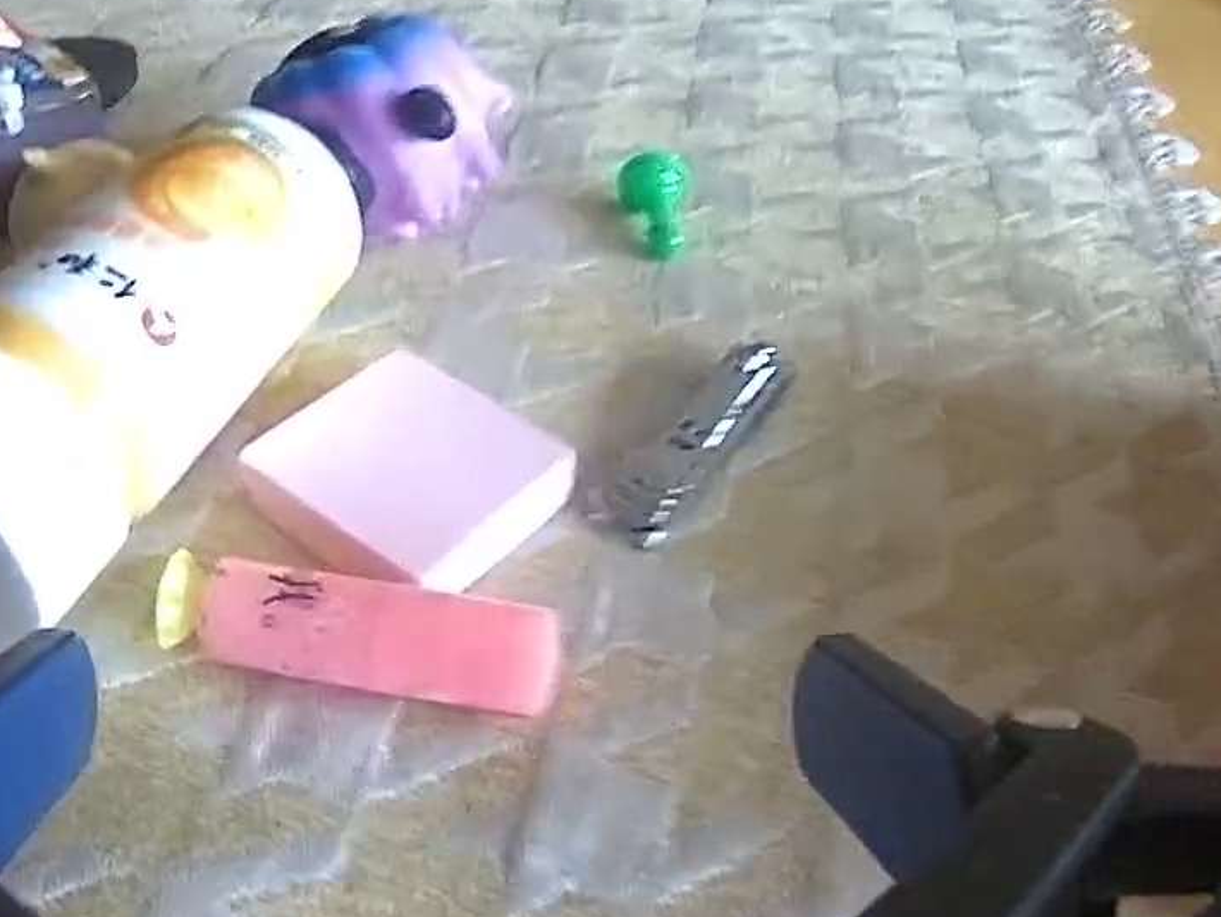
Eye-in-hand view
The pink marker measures 0.017 m across.
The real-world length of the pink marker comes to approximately 0.058 m.
